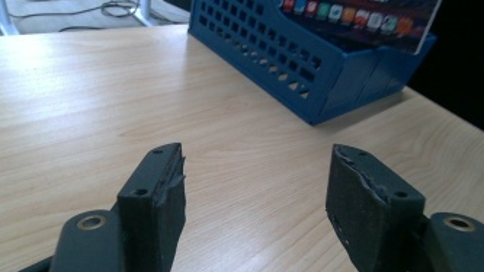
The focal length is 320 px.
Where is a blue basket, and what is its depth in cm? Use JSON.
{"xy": [326, 80], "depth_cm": 33.9}
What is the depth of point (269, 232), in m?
0.246
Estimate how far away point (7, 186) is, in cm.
22.0
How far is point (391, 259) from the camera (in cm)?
7.9
